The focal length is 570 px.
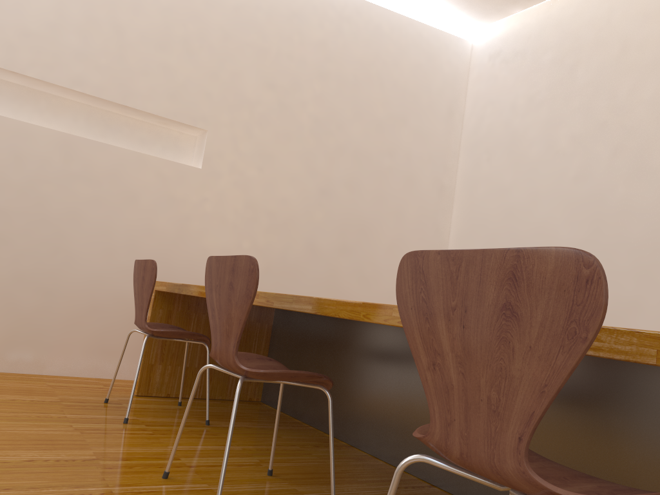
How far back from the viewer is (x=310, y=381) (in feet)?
5.76

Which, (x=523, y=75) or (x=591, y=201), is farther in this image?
(x=523, y=75)

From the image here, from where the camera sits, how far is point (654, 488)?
1.46 m

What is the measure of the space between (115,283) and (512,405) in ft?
10.1

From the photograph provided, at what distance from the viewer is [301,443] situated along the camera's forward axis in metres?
2.46

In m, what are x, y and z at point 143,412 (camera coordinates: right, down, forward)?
(-0.86, 0.76, 2.64)

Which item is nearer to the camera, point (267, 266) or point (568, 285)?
point (568, 285)

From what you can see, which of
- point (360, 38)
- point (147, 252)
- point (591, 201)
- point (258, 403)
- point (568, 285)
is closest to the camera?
point (568, 285)

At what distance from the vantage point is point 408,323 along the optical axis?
0.95 meters

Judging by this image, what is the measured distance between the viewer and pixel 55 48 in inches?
130

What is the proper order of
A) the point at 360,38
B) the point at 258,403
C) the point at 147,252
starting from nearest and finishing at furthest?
the point at 258,403, the point at 147,252, the point at 360,38

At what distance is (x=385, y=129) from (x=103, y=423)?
309 cm

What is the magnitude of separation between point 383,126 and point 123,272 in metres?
2.28

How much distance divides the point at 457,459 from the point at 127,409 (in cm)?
189

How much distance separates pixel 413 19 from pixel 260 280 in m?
2.54

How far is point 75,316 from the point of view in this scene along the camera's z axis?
3.31 m

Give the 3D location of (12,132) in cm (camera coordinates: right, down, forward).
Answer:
(-176, -64, 317)

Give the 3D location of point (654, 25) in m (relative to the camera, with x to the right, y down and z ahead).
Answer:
(2.08, -1.42, 3.66)

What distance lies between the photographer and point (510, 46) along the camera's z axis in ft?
15.4

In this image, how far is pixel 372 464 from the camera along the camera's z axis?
229cm

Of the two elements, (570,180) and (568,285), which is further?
(570,180)

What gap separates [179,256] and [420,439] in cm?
295

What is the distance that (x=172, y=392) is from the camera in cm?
309
